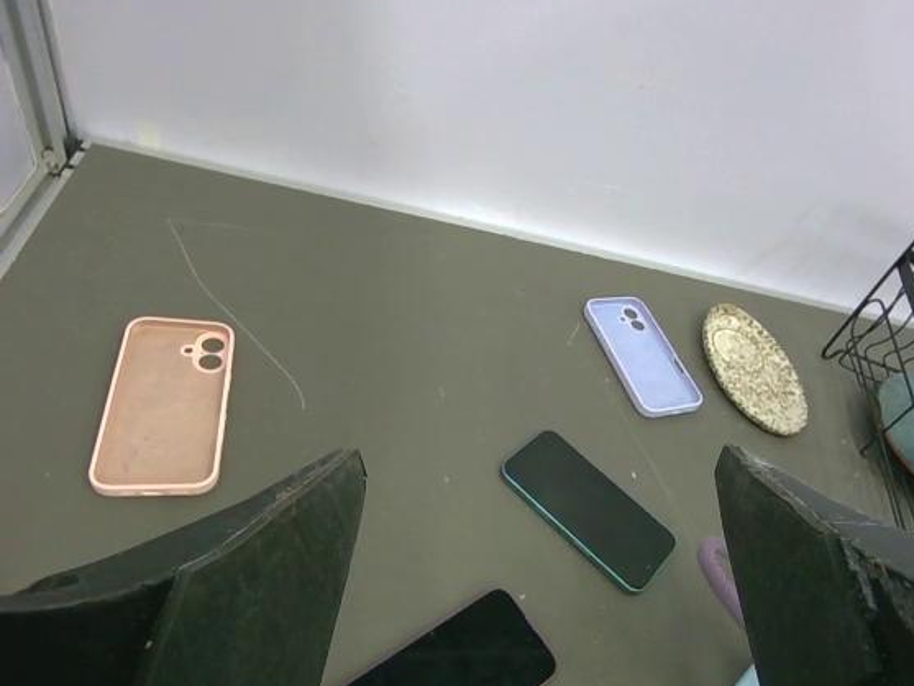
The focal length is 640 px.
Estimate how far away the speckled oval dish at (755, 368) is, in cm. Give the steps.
Physical size ≈ 17.0 cm
Edges: (709, 309), (796, 432)
Size in the image = sqrt((796 - 709)^2 + (432 - 309)^2) = 151 px
Depth = focal length * physical size / size in the image = 640 * 17.0 / 151 = 72.1 cm
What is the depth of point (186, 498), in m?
0.43
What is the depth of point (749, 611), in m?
0.12
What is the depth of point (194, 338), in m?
0.51
